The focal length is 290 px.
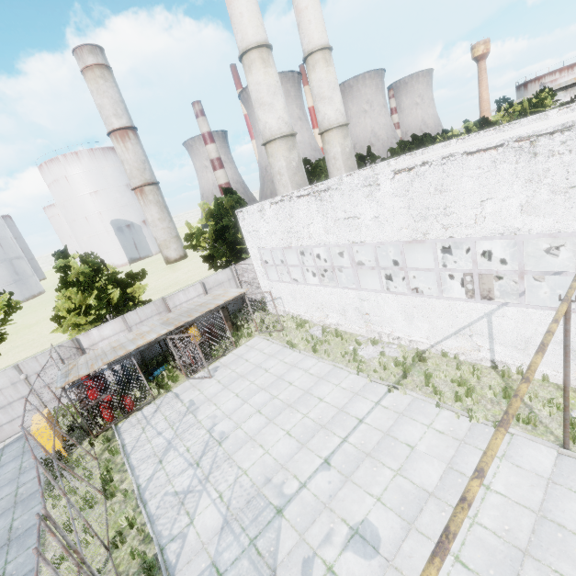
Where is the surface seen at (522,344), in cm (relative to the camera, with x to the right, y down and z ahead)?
(805, 195, 1018)

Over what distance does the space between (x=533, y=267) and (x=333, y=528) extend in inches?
703

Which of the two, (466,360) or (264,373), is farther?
(264,373)

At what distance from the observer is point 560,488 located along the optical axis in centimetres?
721

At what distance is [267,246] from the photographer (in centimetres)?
1920

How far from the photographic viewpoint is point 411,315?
1310 centimetres

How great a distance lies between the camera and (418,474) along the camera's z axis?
8427 mm

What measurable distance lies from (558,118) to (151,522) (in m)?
34.4

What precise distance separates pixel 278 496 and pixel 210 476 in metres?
2.82

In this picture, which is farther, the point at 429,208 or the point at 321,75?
the point at 321,75

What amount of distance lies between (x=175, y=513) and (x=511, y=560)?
9036mm

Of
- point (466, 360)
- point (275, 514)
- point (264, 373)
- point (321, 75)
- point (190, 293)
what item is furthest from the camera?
point (321, 75)

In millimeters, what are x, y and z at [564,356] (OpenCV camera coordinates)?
(6568, 1632, 7051)

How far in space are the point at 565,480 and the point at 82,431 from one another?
63.5 ft

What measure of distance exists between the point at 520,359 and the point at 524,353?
1.06 ft

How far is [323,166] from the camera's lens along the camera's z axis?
106ft

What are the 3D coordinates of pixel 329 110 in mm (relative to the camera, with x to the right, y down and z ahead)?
(3733, -16048, 26473)

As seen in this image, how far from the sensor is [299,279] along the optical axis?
24.3 meters

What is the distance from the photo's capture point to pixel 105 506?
34.2ft

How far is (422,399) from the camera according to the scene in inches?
427

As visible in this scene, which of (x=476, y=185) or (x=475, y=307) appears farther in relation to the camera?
(x=475, y=307)

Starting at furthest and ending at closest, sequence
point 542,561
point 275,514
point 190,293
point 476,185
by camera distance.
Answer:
point 190,293 → point 476,185 → point 275,514 → point 542,561

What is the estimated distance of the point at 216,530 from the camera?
8.61 metres
